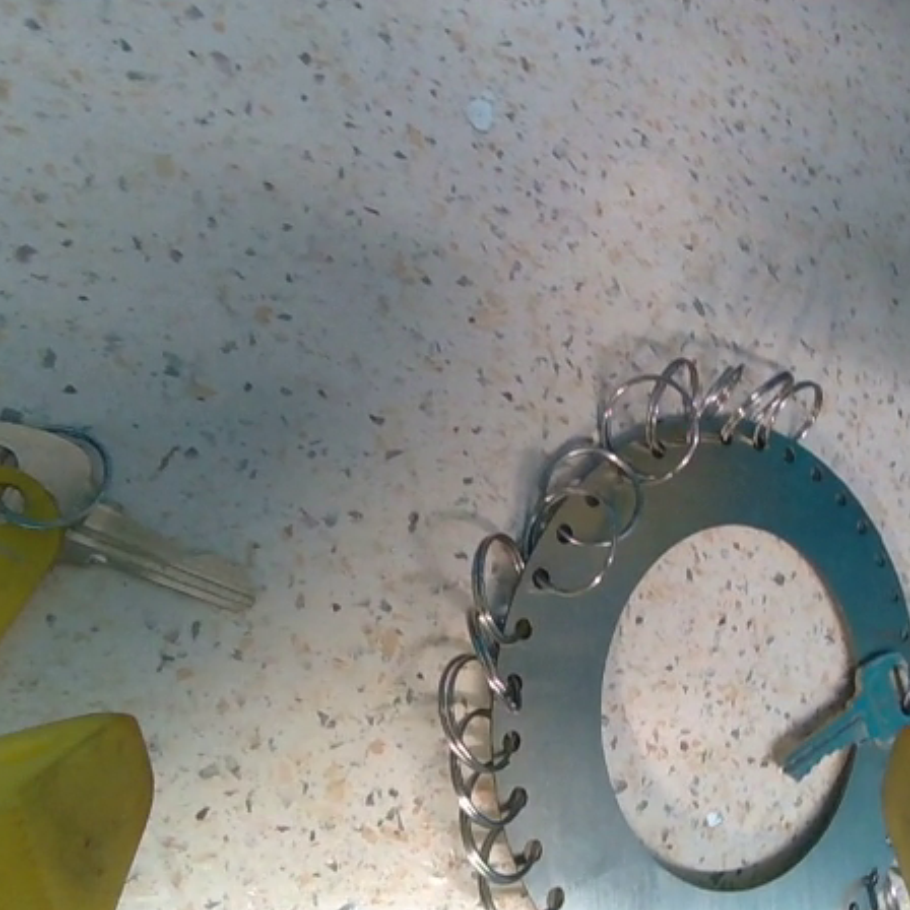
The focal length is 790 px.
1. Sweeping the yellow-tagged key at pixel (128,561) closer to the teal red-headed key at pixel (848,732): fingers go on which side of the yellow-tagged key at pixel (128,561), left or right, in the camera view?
left
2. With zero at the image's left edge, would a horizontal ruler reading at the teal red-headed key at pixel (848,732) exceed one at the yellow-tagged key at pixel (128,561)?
yes
